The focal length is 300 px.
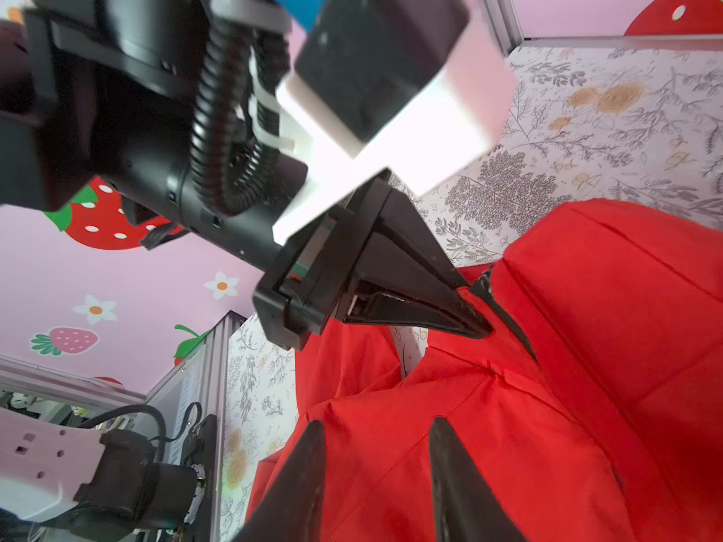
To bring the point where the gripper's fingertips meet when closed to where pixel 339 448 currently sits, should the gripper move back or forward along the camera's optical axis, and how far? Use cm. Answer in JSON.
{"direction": "forward", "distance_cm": 12.1}

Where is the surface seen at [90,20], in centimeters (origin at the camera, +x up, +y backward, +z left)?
(6.5, -8.7, 7.5)

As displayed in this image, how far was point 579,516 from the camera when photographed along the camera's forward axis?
0.487 ft

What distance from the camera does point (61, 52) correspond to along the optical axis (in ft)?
0.314

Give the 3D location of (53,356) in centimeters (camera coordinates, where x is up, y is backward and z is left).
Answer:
(-15.3, -61.3, 59.0)

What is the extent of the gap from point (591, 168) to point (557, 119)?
0.096 m

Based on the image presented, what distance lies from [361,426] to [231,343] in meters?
0.445

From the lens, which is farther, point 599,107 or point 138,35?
point 599,107

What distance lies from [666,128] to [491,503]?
1.208ft

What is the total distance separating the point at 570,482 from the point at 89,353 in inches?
31.66

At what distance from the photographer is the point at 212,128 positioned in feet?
0.268

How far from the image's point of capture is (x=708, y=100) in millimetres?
254

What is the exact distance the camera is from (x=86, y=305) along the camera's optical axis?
1.879 feet

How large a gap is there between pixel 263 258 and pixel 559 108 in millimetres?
410

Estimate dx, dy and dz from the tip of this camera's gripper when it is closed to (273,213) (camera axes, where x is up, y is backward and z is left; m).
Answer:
(0.072, -0.033, 0.042)

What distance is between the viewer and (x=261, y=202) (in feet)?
0.420

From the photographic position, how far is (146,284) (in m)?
0.579

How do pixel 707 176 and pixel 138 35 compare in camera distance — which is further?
pixel 707 176

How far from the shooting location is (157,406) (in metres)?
0.651

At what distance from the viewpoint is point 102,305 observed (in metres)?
0.581

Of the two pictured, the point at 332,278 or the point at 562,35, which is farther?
the point at 562,35

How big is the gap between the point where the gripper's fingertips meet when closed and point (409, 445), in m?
0.128

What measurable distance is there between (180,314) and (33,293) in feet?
0.704

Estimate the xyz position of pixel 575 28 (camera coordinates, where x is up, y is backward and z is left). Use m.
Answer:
(0.332, -0.425, -0.314)

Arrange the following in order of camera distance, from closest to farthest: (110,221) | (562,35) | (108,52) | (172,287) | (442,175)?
(442,175), (108,52), (562,35), (110,221), (172,287)

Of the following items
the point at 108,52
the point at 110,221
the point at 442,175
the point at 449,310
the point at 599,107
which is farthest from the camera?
the point at 110,221

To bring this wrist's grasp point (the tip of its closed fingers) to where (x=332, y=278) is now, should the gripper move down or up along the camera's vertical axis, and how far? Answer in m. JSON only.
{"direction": "up", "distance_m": 0.047}
